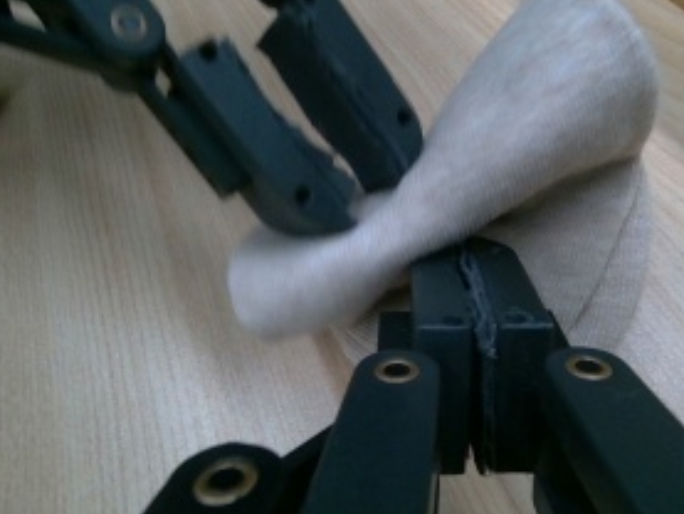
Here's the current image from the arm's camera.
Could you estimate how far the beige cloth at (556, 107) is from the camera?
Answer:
The z-distance from the camera to the beige cloth at (556, 107) is 7.2 cm.
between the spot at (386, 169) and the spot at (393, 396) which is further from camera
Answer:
When the spot at (386, 169) and the spot at (393, 396) are compared by camera distance, the farther is the spot at (386, 169).
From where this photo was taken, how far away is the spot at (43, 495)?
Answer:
In this image, the depth of the spot at (43, 495) is roughly 12.6 cm.
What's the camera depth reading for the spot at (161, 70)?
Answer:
The spot at (161, 70) is at a depth of 9.3 cm.
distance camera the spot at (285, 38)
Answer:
The distance from the camera to the spot at (285, 38) is 10.3 cm.
